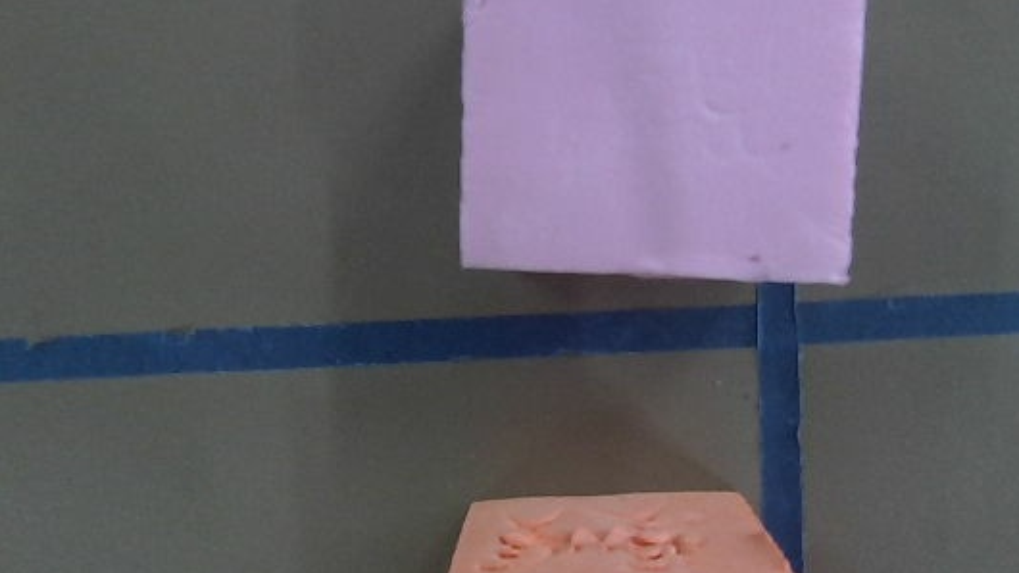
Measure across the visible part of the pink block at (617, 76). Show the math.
Physical size ≈ 6.1 cm
Edge pixels: (464, 70), (857, 87)
Size in the image = sqrt((857 - 464)^2 + (87 - 70)^2) = 393 px
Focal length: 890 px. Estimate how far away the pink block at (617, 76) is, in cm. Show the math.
Distance from the camera = focal length * physical size / size in the image = 890 * 6.1 / 393 = 13.8 cm
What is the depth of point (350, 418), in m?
0.200
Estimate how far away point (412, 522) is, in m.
0.203
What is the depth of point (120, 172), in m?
0.194
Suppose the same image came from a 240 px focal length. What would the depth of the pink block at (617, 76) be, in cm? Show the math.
Distance from the camera = focal length * physical size / size in the image = 240 * 6.1 / 393 = 3.7 cm
